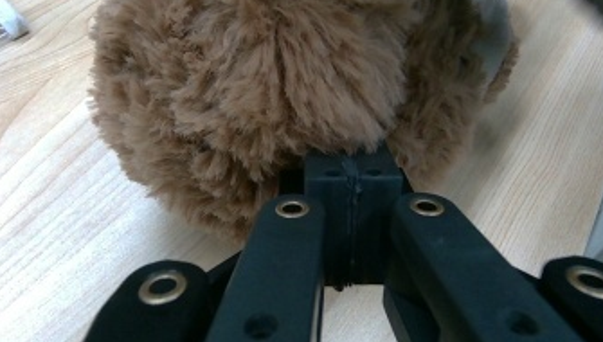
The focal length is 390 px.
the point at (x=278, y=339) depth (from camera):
0.050 m
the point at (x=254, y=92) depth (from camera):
0.093 m
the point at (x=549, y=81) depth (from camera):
0.251 m
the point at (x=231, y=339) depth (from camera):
0.050 m
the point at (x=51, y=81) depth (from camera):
0.199 m
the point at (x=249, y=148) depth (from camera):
0.100 m
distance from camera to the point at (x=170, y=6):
0.095 m
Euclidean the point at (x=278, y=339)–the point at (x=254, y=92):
0.059 m
